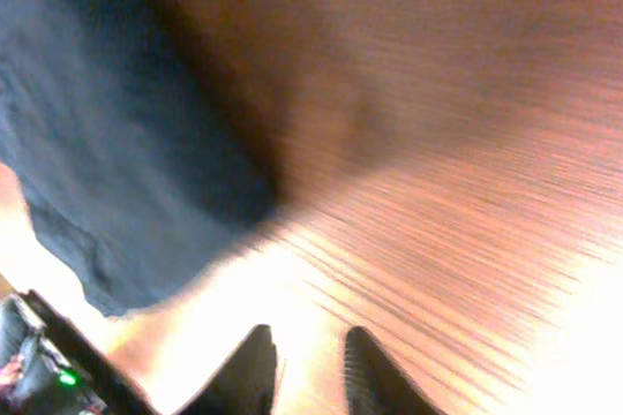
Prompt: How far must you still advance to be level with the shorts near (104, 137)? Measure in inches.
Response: approx. 3 inches

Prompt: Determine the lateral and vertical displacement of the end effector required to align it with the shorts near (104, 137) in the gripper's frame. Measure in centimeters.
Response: left by 8 centimeters and up by 3 centimeters

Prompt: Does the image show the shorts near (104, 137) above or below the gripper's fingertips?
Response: above

